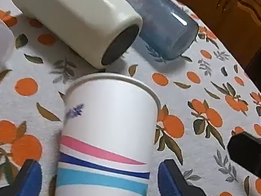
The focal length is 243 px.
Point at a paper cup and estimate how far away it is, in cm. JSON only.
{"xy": [107, 152], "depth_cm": 12.0}
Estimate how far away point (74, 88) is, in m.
0.151
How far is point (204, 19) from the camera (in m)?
1.499
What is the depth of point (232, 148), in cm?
12.2
